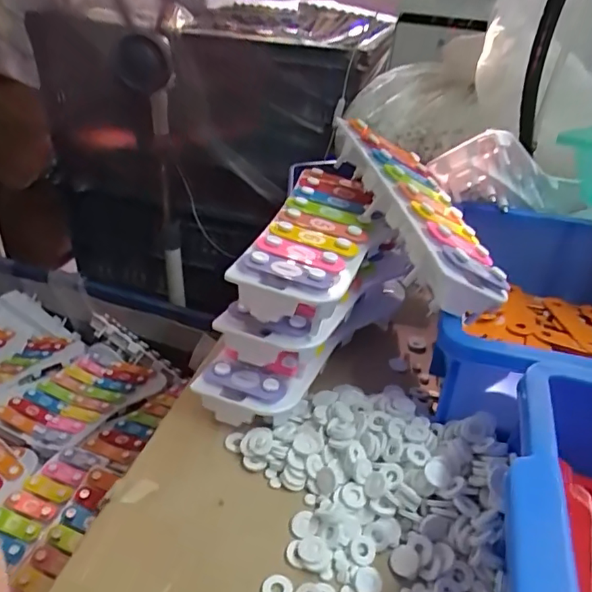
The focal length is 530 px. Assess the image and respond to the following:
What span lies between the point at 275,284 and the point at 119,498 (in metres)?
0.162

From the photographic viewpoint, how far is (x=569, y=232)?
48.3 cm

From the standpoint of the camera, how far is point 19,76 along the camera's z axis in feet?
4.368

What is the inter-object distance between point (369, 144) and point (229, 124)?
0.744 metres

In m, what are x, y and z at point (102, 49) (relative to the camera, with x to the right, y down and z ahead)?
(-0.405, -0.517, 1.114)

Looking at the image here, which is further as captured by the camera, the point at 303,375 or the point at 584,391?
the point at 303,375

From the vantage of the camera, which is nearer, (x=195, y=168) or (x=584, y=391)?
(x=584, y=391)

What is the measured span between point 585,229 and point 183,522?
0.416 m

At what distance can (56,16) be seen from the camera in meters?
1.161

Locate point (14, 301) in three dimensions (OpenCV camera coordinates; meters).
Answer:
(-0.564, 0.011, 1.056)

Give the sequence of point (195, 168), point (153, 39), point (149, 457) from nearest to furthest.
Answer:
point (149, 457)
point (153, 39)
point (195, 168)

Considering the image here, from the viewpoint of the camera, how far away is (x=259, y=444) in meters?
0.339

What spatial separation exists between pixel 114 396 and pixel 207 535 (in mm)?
602

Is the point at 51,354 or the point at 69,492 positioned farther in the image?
the point at 51,354

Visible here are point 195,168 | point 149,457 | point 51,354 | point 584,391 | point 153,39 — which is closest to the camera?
point 584,391

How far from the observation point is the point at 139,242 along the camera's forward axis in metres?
1.417

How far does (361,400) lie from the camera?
0.369m

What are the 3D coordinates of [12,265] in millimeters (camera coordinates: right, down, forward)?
(-580, -63, 1076)

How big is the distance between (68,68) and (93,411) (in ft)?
2.399

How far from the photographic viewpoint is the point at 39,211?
5.140 feet

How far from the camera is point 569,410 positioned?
0.990 feet

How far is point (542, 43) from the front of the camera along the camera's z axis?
0.508 metres

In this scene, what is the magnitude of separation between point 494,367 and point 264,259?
152 millimetres
